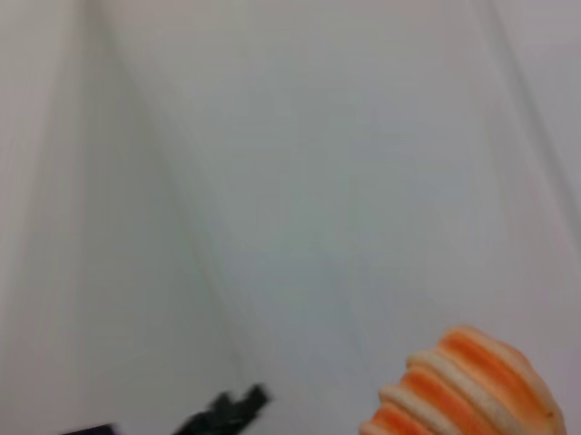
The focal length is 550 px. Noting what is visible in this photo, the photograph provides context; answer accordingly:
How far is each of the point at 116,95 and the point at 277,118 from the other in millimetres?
246

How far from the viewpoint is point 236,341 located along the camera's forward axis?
28.49 inches

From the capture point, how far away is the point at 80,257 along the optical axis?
650 millimetres

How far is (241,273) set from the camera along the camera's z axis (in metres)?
0.697

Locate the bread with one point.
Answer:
(472, 385)

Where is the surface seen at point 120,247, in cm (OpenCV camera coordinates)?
(-21.8, 3.6, 68.3)

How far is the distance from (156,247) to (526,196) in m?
0.449

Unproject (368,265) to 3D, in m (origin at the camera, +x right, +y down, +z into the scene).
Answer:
(0.076, 0.051, 0.587)

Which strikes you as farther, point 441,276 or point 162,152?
point 162,152

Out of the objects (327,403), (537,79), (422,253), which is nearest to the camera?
(537,79)

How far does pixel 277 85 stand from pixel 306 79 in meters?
0.040

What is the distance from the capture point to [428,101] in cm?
51.6

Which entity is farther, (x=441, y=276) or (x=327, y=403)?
(x=327, y=403)

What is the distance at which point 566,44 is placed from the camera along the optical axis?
0.439 m

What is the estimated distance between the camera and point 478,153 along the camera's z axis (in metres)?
0.498

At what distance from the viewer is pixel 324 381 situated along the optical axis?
64.9cm

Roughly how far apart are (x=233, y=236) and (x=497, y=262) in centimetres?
32.4

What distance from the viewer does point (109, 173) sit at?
698mm
